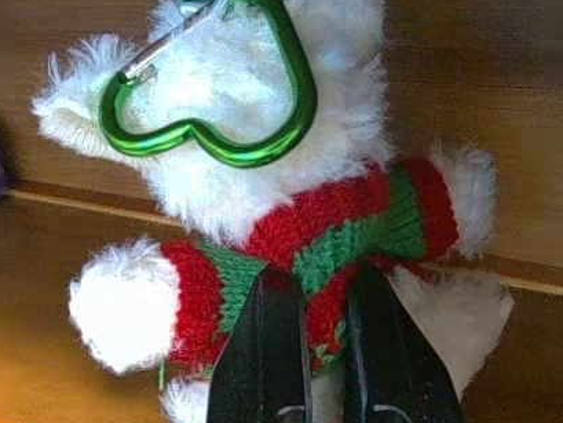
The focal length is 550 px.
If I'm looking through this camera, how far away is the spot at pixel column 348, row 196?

roughly 10.3 cm

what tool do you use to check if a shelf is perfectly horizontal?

a spirit level

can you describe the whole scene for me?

a fluffy white stuffed toy wearing a red and green knitted sweater is lying against a brown wooden surface. a shiny green carabiner with a curvy, heart-like shape sits over its head. two black gripper fingers reach in from the bottom, in front of the toy's body.

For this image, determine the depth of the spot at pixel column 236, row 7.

roughly 10.4 cm

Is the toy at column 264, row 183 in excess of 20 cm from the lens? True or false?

false

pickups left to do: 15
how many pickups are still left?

there are 15 pickups left to do.

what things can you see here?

there's a fluffy white stuffed toy in a knitted sweater, a green carabiner and the black gripper fingers, with a wooden surface behind them.

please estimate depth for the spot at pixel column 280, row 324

roughly 8.8 cm

